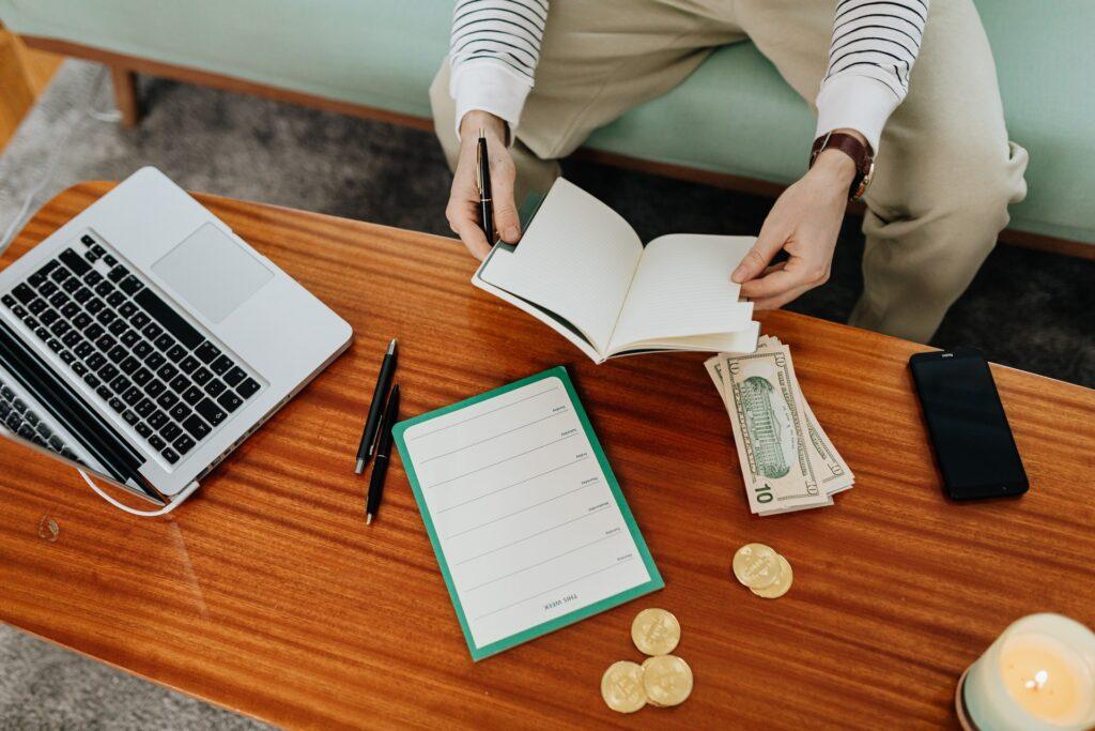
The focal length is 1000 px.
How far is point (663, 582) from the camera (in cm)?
77.6
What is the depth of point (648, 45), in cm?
112.5
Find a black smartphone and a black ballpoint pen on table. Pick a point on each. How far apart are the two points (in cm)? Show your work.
Black smartphone: pixel (968, 424), depth ≈ 82.3 cm
Black ballpoint pen on table: pixel (382, 456), depth ≈ 82.3 cm
Gap across the image ≈ 48.2 cm
Depth gap = 82.3 − 82.3 = 0.0 cm
Straight-line distance = √(gap across the image² + depth gap²) = √(48.2² + 0.0²) = 48.2 cm
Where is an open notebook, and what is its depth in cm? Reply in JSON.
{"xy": [621, 280], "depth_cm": 84.7}
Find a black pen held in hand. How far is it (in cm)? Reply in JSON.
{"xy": [484, 188], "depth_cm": 88.5}
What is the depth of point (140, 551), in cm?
80.2
